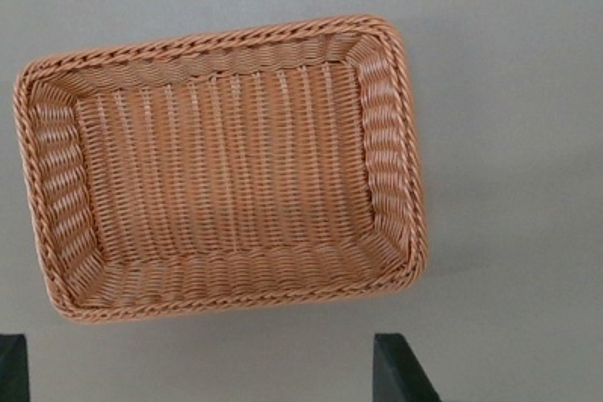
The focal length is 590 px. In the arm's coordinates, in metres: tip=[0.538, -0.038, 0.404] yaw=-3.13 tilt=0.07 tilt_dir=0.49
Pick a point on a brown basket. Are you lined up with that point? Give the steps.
Brown basket: at (46, 195)
Spot straight below the gripper: (255, 139)
Error right in the image ≈ -0.187 m
Error up in the image ≈ -0.042 m
Image right, in the arm's axes = (cos(yaw), sin(yaw)) = (cos(-3.13), sin(-3.13)) = (-1.000, -0.012)
Image up, in the arm's axes = (-sin(yaw), cos(yaw)) = (0.012, -1.000)
Move = error right × image right + error up × image up = -0.187 × (-1.000, -0.012) + (-0.042) × (0.012, -1.000) = (0.186, 0.044) m
New position = tip + move = (0.538, -0.038) + (0.186, 0.044) = (0.724, 0.006) m
Distance to move = √(0.186² + 0.044²) = 0.191 m
Lined up (within 0.02 m)? 0.191 ≥ 0.02, so no
